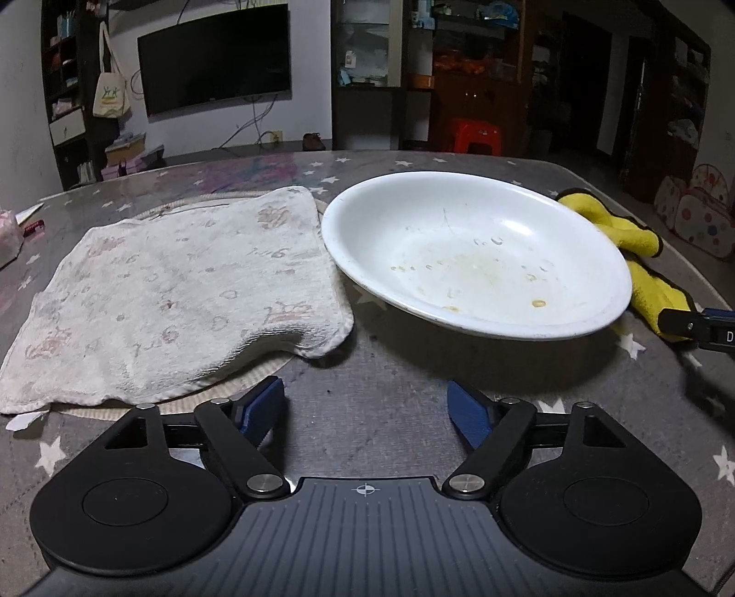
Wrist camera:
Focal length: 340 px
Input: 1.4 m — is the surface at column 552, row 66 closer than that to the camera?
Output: No
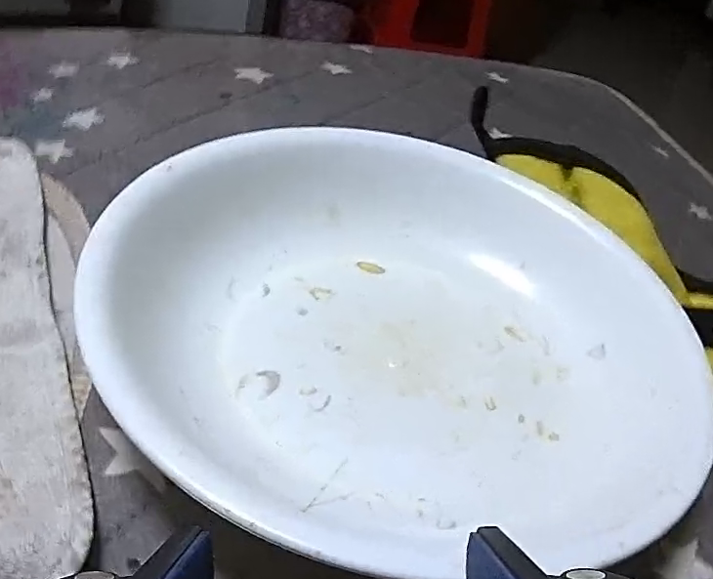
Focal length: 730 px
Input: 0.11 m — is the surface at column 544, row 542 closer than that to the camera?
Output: No
